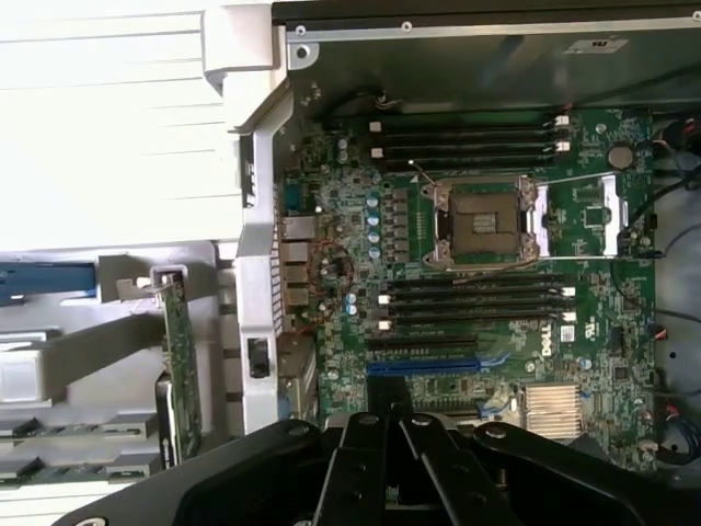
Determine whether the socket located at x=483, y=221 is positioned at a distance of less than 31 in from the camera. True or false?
true
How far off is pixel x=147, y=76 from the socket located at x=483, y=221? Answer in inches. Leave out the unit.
12.2
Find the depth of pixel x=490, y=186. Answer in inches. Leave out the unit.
14.1
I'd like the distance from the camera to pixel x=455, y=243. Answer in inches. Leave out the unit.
14.1
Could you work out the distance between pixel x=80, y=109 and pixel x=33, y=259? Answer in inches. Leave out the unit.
5.4
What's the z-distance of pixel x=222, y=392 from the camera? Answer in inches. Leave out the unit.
14.9
